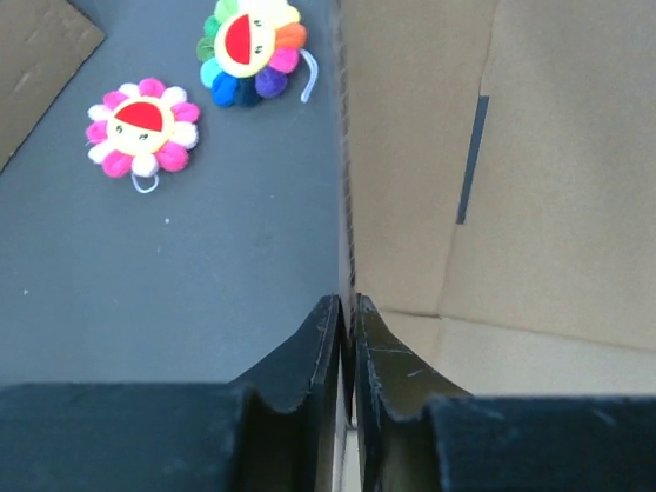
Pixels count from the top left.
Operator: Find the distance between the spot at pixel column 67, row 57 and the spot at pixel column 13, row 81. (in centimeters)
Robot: I'd say 3.6 cm.
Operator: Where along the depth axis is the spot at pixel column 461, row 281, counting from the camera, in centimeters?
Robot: About 22.9 cm from the camera.
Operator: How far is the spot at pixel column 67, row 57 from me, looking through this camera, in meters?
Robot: The depth is 0.298 m.
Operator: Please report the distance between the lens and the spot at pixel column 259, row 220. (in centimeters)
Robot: About 27.1 cm.
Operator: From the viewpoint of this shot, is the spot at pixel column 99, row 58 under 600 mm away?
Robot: yes
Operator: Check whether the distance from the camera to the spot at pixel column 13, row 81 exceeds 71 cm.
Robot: no
